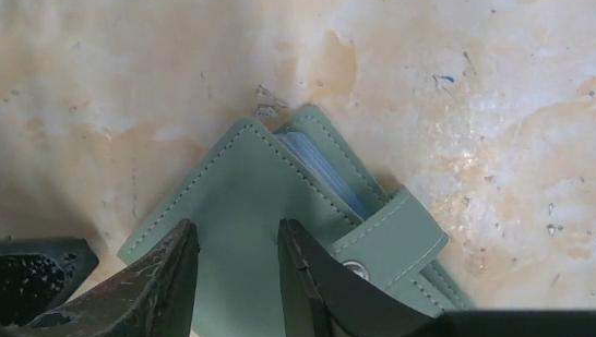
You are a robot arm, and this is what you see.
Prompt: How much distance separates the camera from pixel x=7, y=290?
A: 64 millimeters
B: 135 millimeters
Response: B: 135 millimeters

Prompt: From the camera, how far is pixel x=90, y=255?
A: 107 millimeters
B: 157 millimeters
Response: B: 157 millimeters

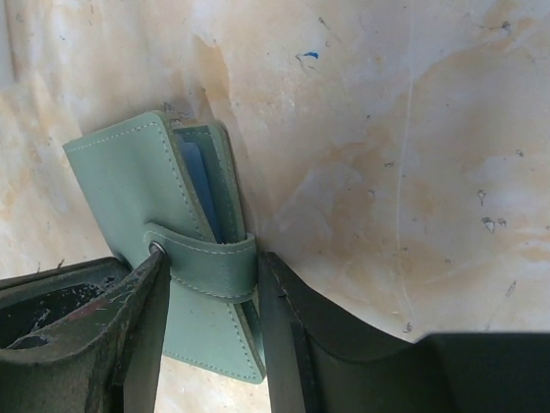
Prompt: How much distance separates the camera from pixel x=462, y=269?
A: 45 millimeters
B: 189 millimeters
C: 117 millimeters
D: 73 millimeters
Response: C: 117 millimeters

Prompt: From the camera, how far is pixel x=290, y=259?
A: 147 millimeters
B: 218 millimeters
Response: A: 147 millimeters

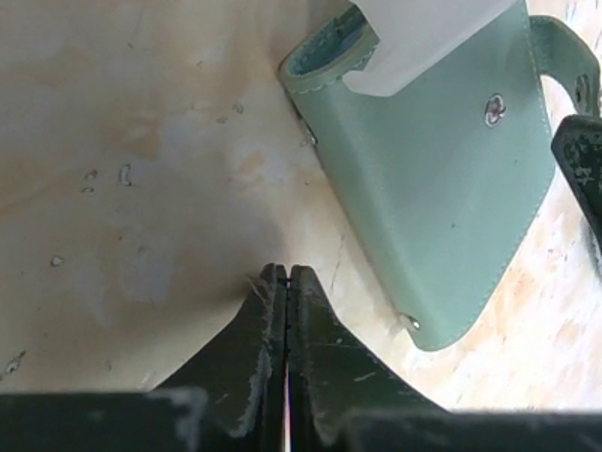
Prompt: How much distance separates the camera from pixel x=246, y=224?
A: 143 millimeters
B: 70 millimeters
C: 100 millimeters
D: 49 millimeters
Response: A: 143 millimeters

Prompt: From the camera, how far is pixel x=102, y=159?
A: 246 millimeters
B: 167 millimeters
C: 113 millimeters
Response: C: 113 millimeters

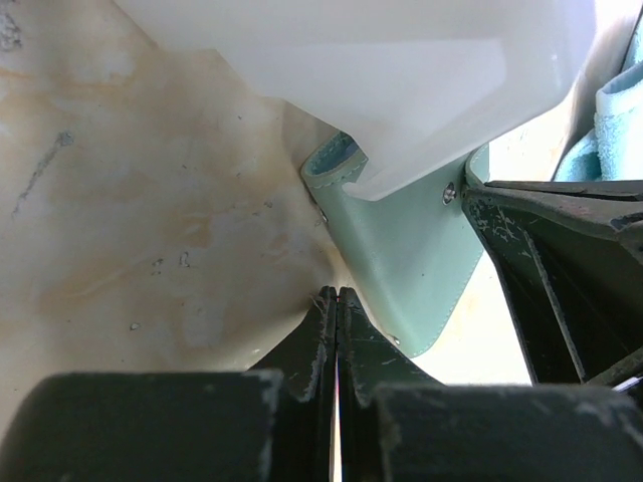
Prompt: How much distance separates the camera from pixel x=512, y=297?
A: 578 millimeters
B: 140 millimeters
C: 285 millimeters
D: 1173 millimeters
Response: B: 140 millimeters

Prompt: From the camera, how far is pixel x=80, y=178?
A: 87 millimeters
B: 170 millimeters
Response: A: 87 millimeters

